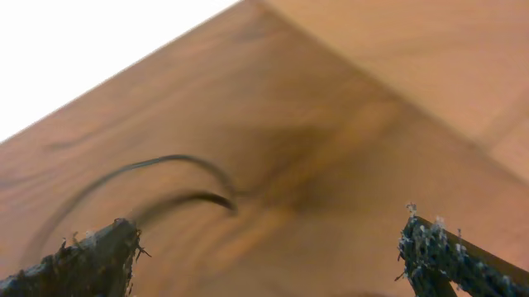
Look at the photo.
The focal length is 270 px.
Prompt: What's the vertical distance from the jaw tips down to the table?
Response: 6.4 in

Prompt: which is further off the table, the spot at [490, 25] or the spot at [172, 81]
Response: the spot at [490, 25]

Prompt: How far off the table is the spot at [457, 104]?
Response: 1.3 in

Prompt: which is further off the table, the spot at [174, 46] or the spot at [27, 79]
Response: the spot at [27, 79]

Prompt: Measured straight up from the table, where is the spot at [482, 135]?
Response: 0.7 in

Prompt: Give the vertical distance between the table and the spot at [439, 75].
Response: 2.1 in

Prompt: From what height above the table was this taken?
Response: 10.2 in

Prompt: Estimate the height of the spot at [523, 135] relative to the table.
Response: 1.7 in

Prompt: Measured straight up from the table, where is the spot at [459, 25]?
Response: 4.1 in

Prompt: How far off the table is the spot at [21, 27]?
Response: 4.3 in

